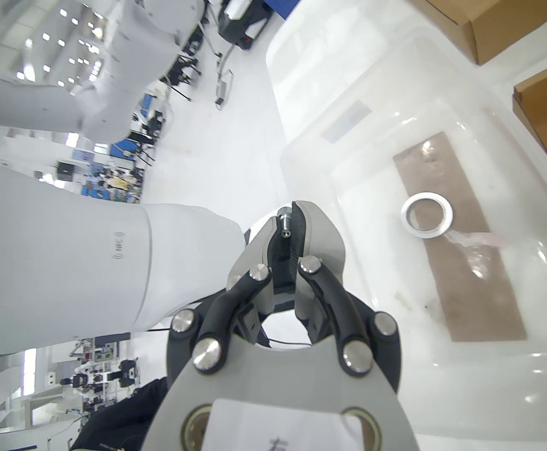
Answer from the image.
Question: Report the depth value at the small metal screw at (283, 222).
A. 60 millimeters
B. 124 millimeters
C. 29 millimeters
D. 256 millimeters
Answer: B. 124 millimeters

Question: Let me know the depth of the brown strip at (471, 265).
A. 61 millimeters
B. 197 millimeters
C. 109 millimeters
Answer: B. 197 millimeters

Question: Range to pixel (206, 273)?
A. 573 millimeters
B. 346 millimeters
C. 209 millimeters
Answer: B. 346 millimeters

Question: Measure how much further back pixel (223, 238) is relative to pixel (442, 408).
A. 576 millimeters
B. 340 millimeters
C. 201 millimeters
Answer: C. 201 millimeters

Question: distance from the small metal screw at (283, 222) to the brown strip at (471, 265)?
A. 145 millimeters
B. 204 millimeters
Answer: B. 204 millimeters

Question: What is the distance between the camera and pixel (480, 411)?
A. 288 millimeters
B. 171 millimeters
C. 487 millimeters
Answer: B. 171 millimeters

